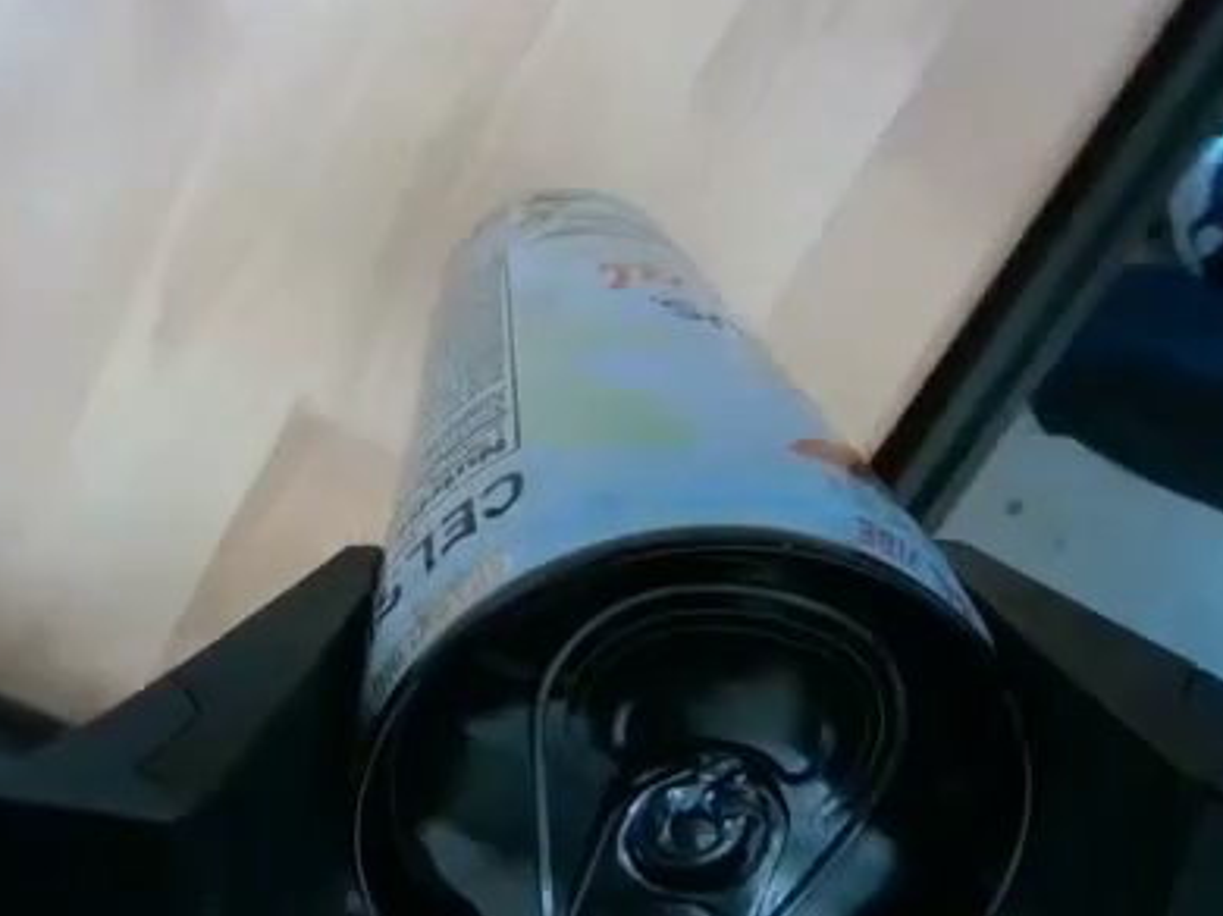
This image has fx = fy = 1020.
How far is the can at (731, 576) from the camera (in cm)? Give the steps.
Real span ≈ 4.9 cm
Endpoints: (385, 579), (953, 575)
Span in the image = √((953 - 385)² + (579 - 575)²) = 568 px
Depth = focal length × real span / span in the image = 1020 × 4.9 / 568 = 8.8 cm
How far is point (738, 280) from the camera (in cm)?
26.0
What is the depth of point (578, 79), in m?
0.24
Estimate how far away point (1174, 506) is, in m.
1.25
